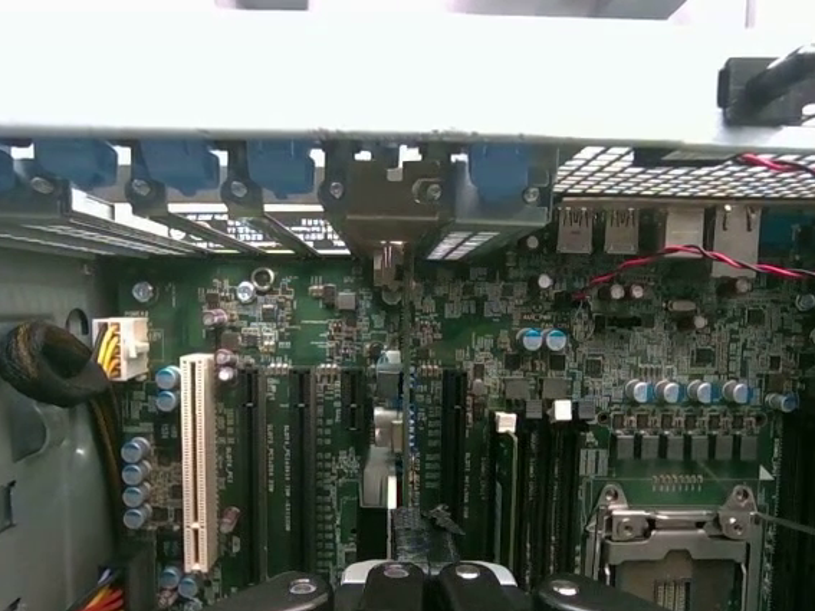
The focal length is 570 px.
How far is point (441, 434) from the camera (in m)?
0.231
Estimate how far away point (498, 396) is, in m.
0.232
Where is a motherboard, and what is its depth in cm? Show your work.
Pixel: (548, 403)
Opposite edges: (123, 405), (782, 431)
Span in the image = √((782 − 123)² + (431 − 405)²) = 660 px
Actual span ≈ 27.4 cm
Depth = focal length × actual span / span in the image = 570 × 27.4 / 660 = 23.7 cm
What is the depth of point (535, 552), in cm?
23.5
